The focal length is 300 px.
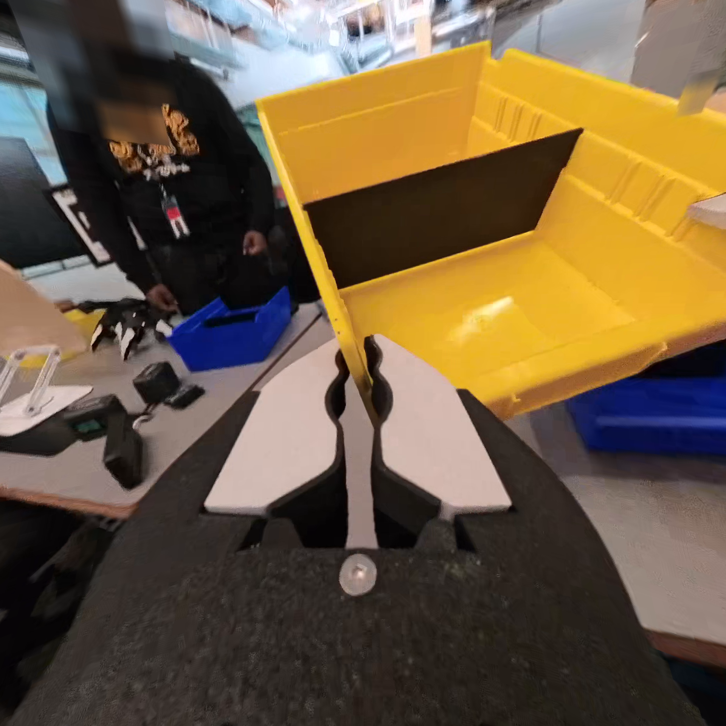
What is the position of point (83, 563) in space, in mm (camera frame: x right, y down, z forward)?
(-972, 697, 1059)

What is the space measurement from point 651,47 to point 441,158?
23.201ft

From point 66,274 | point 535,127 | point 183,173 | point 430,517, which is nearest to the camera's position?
point 430,517

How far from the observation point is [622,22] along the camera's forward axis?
430.4 centimetres

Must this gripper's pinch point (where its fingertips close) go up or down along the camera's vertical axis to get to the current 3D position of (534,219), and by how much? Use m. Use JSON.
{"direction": "up", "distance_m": 0.108}

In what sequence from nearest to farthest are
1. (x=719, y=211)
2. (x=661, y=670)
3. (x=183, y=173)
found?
(x=661, y=670), (x=719, y=211), (x=183, y=173)

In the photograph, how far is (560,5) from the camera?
4.39m

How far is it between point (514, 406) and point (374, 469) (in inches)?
3.84

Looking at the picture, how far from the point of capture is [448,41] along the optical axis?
427.7 cm

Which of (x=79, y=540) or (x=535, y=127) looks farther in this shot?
(x=79, y=540)

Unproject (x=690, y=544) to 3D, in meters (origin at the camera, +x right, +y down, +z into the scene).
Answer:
(0.260, 0.144, 0.242)

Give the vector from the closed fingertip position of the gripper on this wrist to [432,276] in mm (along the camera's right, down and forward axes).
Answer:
(58, -61, 106)

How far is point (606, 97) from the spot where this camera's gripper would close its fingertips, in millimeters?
224

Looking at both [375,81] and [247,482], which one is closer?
[247,482]

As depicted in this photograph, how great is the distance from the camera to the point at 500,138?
0.27 m

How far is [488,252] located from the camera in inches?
10.13

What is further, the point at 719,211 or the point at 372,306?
the point at 372,306

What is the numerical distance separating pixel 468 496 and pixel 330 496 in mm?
31

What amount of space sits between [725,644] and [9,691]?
50.36 inches

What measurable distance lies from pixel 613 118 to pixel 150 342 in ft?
3.83

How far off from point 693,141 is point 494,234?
0.11m

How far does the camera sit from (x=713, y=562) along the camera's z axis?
0.23 metres

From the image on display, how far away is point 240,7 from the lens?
3.23 m

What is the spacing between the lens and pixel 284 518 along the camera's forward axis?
62 mm

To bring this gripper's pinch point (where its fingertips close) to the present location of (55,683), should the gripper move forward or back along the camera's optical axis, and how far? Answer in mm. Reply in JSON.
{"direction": "back", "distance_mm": 101}

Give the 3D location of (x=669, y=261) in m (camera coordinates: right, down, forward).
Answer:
(0.182, -0.060, 0.180)

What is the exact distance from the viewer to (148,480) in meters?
0.43
